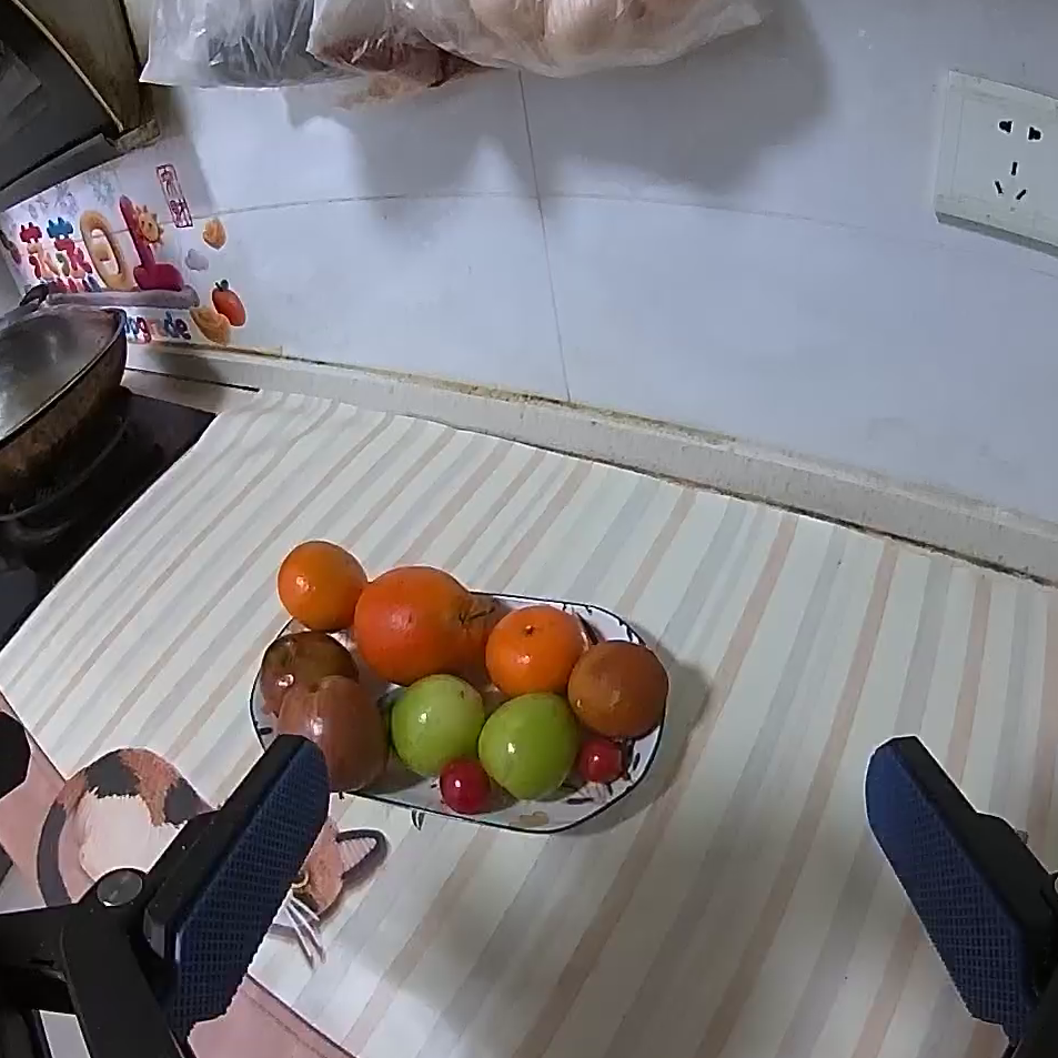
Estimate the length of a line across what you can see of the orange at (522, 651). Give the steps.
Physical size: about 5.9 cm
Edge pixels: (486, 654), (585, 646)
Size in the image = sqrt((585 - 486)^2 + (654 - 646)^2) = 99 px
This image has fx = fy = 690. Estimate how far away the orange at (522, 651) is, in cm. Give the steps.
Distance from the camera = focal length * physical size / size in the image = 690 * 5.9 / 99 = 41.1 cm
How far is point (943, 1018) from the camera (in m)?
0.265
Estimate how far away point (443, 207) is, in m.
0.472
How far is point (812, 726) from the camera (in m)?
0.399
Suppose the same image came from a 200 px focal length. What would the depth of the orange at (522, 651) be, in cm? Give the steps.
Distance from the camera = focal length * physical size / size in the image = 200 * 5.9 / 99 = 11.9 cm
